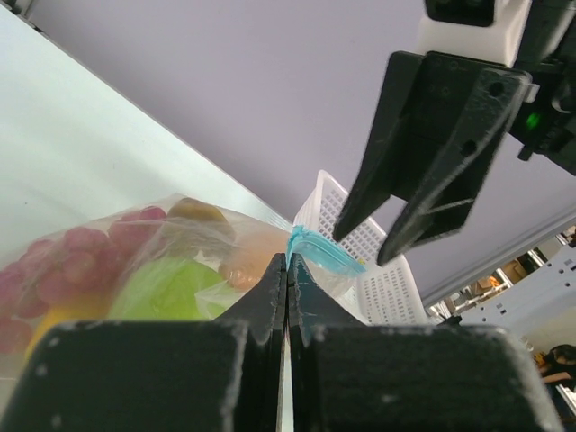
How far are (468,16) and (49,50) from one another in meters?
0.49

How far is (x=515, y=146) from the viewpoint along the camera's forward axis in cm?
68.3

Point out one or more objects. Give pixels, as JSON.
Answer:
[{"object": "strip", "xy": [319, 252]}]

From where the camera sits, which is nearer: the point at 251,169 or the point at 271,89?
the point at 271,89

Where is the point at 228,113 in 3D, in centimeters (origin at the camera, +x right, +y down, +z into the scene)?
(-10.9, -18.2, 60.9)

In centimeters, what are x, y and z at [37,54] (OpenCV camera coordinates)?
(-30.8, -19.9, 42.2)

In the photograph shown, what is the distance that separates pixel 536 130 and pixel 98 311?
0.35 m

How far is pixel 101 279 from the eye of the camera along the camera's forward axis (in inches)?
8.91

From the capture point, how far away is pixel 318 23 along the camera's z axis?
541mm

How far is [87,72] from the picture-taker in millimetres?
479

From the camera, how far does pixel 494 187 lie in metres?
0.75

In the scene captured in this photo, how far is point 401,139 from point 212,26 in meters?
0.42

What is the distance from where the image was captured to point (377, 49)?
0.57m

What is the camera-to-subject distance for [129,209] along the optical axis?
376mm

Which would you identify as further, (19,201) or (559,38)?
(19,201)

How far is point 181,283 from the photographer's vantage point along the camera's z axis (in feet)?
0.74

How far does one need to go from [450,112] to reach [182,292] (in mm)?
203

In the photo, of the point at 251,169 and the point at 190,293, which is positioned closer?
the point at 190,293
